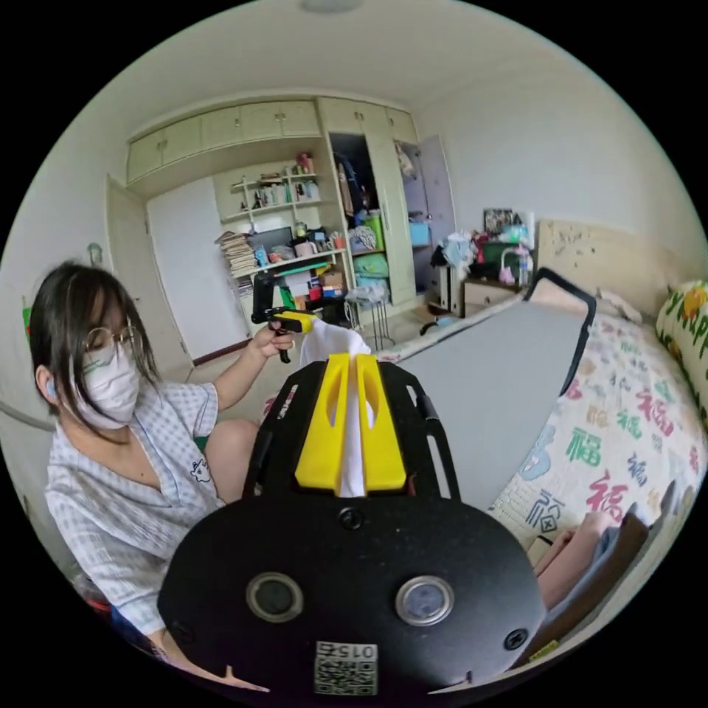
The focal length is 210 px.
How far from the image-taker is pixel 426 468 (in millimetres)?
61

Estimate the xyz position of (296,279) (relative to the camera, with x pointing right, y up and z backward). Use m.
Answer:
(-0.715, 1.010, -2.457)

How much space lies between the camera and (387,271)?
2567mm

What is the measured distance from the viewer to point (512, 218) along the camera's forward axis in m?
1.550

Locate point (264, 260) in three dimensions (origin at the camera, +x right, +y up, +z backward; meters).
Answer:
(-0.986, 1.089, -2.031)

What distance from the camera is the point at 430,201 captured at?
7.773 ft

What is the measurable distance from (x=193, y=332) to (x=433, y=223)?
146.70 inches

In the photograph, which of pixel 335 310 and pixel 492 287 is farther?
pixel 335 310

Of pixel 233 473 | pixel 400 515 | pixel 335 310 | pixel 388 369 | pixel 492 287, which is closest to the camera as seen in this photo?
pixel 400 515

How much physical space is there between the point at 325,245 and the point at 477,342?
2211 millimetres

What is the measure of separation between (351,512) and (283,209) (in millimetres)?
3096

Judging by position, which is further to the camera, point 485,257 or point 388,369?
point 485,257

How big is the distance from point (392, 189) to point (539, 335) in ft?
8.232

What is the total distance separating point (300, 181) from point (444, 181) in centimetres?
193.4

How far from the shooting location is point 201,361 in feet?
8.348

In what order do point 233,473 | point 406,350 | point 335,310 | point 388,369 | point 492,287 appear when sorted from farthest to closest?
point 335,310 > point 492,287 > point 406,350 > point 233,473 > point 388,369

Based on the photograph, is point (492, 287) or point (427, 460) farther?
point (492, 287)

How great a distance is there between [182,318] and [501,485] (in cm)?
332.8

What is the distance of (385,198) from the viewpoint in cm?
214.5

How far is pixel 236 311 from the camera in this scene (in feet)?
8.271

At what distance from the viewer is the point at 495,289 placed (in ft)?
5.356

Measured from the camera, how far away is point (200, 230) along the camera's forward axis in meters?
1.908

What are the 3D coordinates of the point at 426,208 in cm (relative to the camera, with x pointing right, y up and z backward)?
(107.3, 220.8, -247.1)
